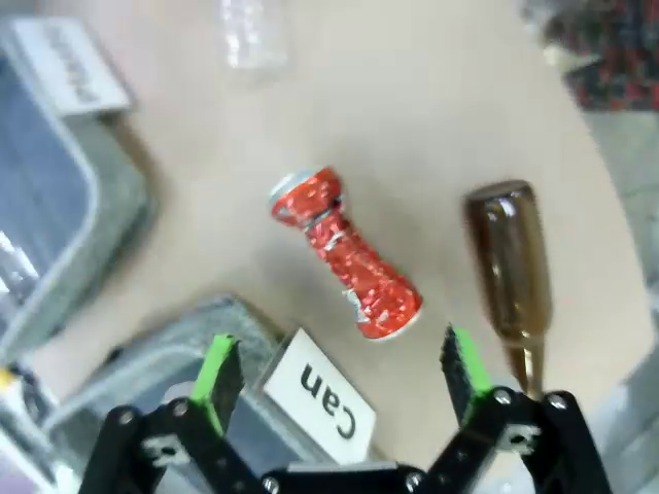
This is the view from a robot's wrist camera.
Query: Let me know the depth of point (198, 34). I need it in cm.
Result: Its depth is about 24 cm.
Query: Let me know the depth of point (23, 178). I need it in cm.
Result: Its depth is about 26 cm.
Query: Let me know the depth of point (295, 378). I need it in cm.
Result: Its depth is about 26 cm.
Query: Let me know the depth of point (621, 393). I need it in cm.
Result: Its depth is about 119 cm.
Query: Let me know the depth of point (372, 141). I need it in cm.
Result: Its depth is about 26 cm.
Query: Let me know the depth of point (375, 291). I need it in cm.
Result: Its depth is about 24 cm.
